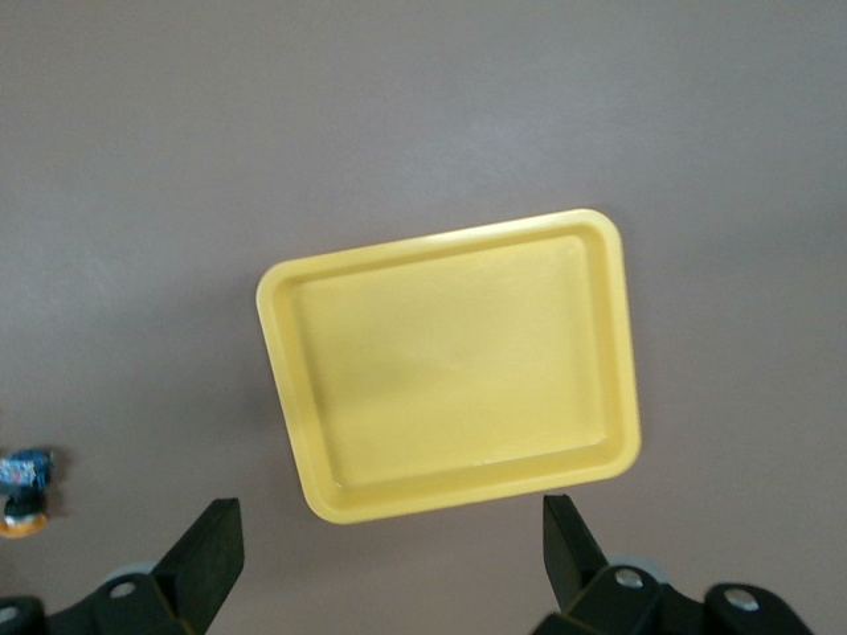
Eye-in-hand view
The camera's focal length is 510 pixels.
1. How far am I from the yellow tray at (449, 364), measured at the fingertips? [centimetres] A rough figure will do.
Roughly 34 centimeters.
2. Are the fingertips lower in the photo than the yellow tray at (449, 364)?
Yes.
